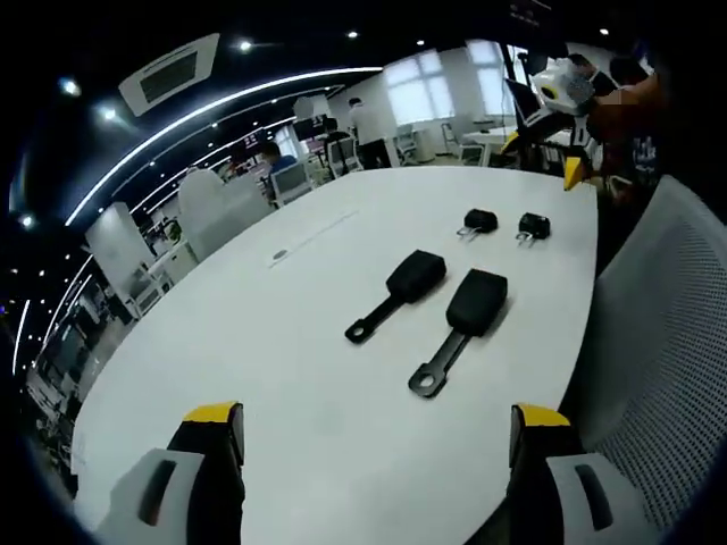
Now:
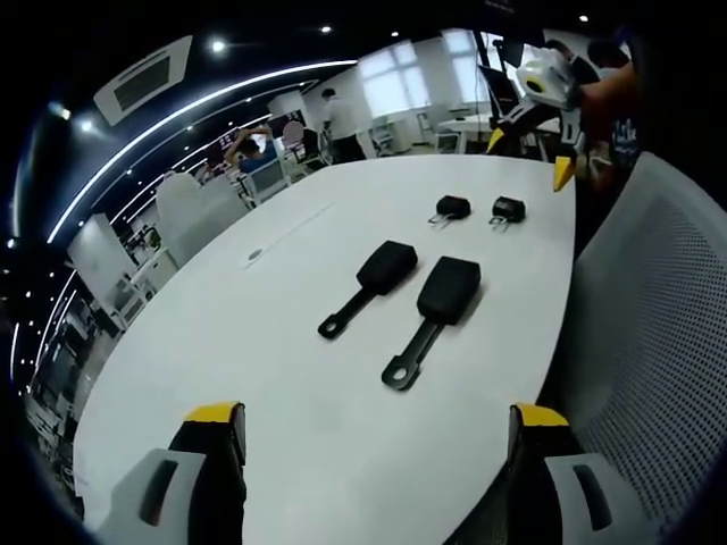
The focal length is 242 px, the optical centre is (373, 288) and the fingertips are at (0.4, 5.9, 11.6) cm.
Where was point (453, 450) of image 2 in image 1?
[474, 457]
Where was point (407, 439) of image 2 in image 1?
[430, 446]
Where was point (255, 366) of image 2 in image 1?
[274, 366]
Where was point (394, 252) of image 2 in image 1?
[424, 262]
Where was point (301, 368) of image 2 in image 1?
[324, 371]
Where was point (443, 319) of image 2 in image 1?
[470, 330]
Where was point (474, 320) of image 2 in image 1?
[500, 333]
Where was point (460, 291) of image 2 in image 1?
[488, 303]
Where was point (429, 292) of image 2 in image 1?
[458, 303]
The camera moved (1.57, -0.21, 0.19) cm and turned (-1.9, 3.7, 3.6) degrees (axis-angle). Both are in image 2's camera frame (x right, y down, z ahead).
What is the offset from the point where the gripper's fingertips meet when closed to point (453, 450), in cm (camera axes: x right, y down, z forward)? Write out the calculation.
In image 1: (474, 457)
Lens distortion: too large to triangulate
Estimated depth ~ 14.4 cm
Right of the camera ~ 6.0 cm
Down from the camera ~ 12.1 cm
From the fingertips = (right, down, depth) - fingertips = (6.0, 12.1, 14.4) - (0.4, 5.9, 11.6) = (5.6, 6.2, 2.8) cm
If I closed now, would that point be between the fingertips? no
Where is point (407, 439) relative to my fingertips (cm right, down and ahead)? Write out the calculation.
In image 1: (430, 446)
Lens distortion: too large to triangulate
Estimated depth ~ 16.1 cm
Right of the camera ~ 2.7 cm
Down from the camera ~ 11.8 cm
From the fingertips = (right, down, depth) - fingertips = (2.7, 11.8, 16.1) - (0.4, 5.9, 11.6) = (2.3, 5.9, 4.5) cm
If I closed now, would that point be between the fingertips? no
